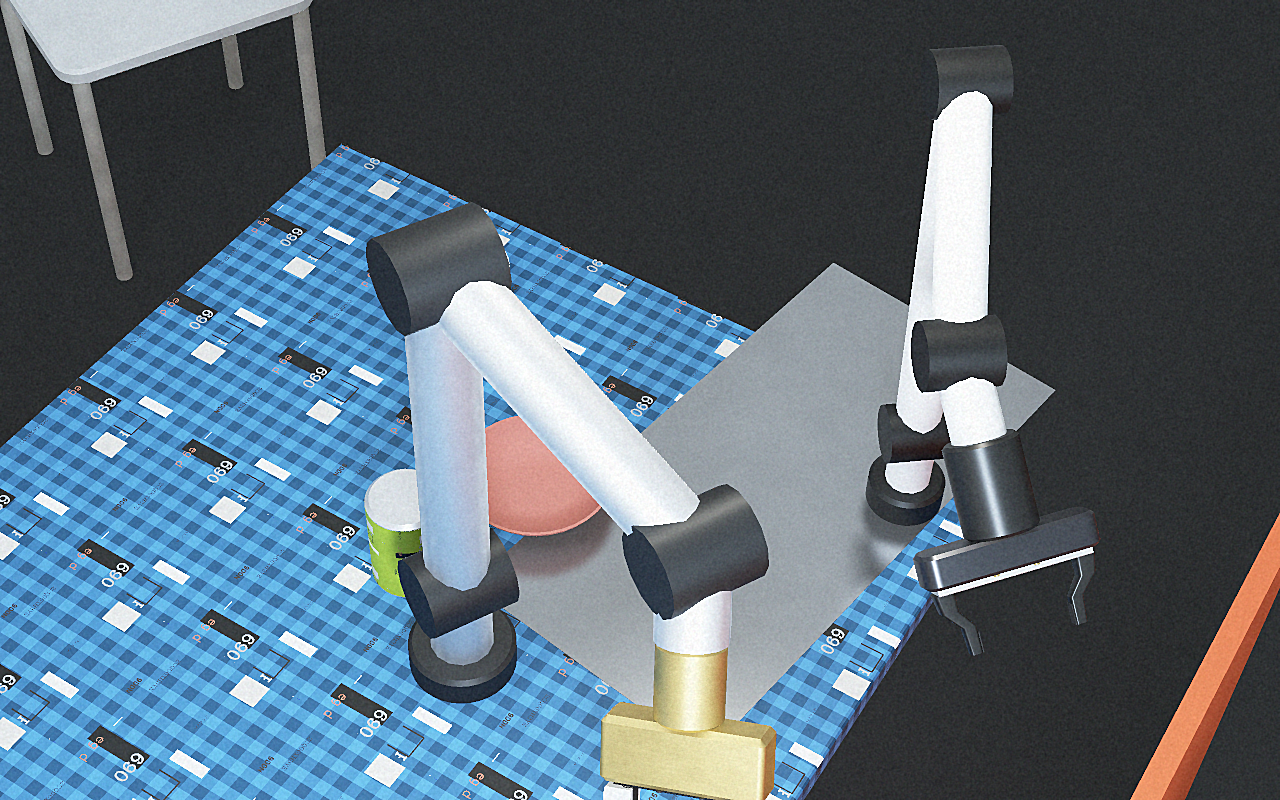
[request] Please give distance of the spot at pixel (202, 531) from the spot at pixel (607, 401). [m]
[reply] The real-world distance between the spot at pixel (202, 531) and the spot at pixel (607, 401) is approximately 0.63 metres.
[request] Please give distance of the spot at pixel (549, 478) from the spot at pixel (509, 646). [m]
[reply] The real-world distance between the spot at pixel (549, 478) and the spot at pixel (509, 646) is approximately 0.23 metres.
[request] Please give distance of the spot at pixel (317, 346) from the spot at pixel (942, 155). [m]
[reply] The real-world distance between the spot at pixel (317, 346) and the spot at pixel (942, 155) is approximately 0.77 metres.
